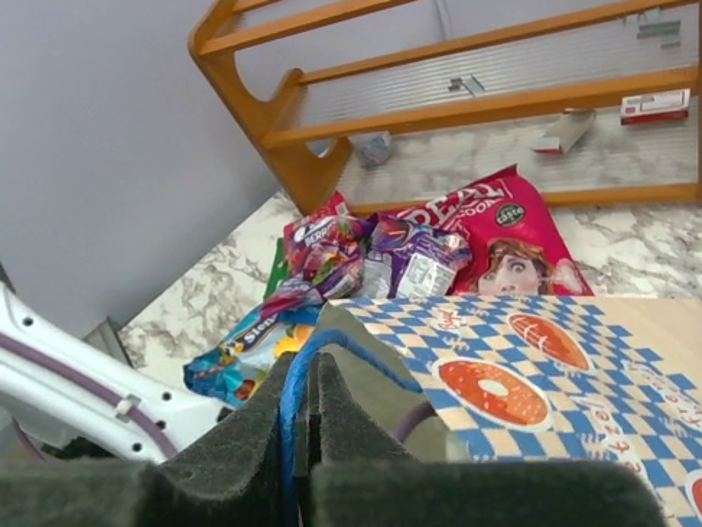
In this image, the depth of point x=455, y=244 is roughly 59.2 centimeters.
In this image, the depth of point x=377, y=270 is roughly 63.2 centimeters.
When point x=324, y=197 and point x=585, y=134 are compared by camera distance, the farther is point x=324, y=197.
